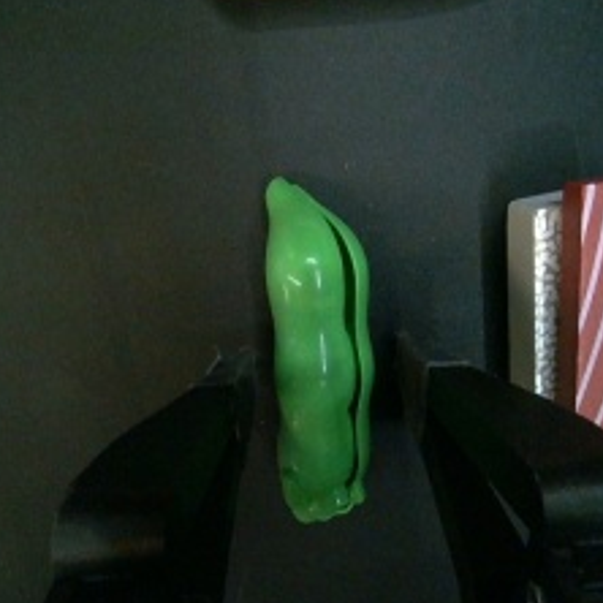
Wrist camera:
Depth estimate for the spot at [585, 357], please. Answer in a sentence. The camera depth at the spot at [585, 357] is 113 mm.
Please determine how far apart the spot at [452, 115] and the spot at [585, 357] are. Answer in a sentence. A straight line from the spot at [452, 115] to the spot at [585, 357] would be 65 mm long.
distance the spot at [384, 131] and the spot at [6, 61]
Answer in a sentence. The direct distance between the spot at [384, 131] and the spot at [6, 61] works out to 123 mm.
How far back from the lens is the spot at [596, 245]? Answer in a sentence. The spot at [596, 245] sits 109 mm from the camera.
